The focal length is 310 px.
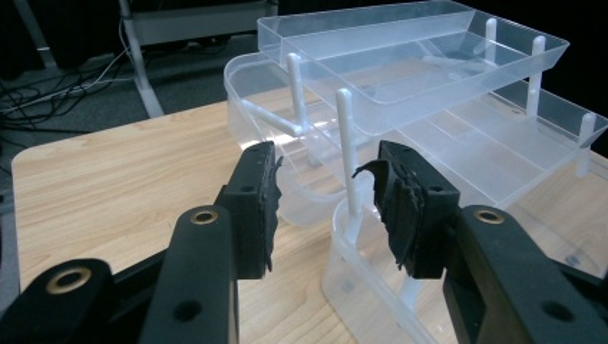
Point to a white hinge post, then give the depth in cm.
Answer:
(346, 154), 21.1 cm

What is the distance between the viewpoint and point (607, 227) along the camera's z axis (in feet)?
1.360

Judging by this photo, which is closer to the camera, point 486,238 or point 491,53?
point 486,238

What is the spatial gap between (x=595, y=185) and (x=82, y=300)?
64.6 centimetres

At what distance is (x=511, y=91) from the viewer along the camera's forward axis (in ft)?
1.198

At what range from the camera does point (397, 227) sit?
0.309ft

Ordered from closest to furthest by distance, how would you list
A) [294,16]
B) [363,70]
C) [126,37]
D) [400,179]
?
[400,179]
[294,16]
[363,70]
[126,37]

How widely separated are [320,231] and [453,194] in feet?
0.944

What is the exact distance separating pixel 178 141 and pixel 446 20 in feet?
1.229

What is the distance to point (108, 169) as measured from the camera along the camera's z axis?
0.387 metres

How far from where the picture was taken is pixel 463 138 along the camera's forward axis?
0.315 metres

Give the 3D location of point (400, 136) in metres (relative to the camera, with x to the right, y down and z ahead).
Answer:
(0.093, -0.034, 0.298)

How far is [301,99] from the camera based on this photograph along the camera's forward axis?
0.243 m

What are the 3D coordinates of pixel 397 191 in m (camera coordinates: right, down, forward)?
(0.028, 0.006, 0.093)

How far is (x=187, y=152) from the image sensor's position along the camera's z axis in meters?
0.424

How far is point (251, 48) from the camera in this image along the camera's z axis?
218.5cm

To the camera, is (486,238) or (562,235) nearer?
(486,238)

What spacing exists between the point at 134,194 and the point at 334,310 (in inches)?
10.30
